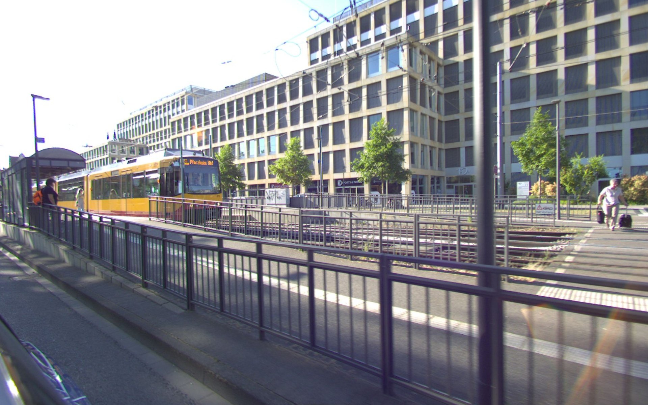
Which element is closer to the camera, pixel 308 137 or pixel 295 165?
pixel 295 165

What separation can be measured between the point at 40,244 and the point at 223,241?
570 cm

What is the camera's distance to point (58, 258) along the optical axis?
8.34m

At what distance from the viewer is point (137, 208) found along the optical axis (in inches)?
680

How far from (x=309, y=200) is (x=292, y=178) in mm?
20807

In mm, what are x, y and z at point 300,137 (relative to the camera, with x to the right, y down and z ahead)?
(-2699, -9049, 49261)

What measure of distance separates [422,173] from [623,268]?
3609 centimetres

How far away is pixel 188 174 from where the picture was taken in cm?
1636

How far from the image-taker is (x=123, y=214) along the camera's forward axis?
61.2 feet

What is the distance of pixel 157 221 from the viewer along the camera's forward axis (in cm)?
1328

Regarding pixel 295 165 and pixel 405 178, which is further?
pixel 295 165

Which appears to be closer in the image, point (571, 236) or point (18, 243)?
point (571, 236)

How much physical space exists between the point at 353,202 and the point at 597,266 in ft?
40.6

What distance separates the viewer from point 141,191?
17936 mm

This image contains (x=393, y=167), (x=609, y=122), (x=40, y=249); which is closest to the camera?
(x=40, y=249)

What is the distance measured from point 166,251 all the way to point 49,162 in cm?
860

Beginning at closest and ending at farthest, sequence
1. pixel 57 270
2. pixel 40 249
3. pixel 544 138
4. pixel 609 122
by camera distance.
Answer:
pixel 57 270 < pixel 40 249 < pixel 544 138 < pixel 609 122

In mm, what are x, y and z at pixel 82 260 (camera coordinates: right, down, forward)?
(-4948, 1193, 7059)

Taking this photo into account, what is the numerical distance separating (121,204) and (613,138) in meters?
45.2

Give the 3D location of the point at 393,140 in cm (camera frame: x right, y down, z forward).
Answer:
(717, -568, 3228)

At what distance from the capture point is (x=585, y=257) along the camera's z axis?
6649 millimetres

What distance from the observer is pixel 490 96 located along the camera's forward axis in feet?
6.66

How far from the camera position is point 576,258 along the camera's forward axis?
6.58 meters
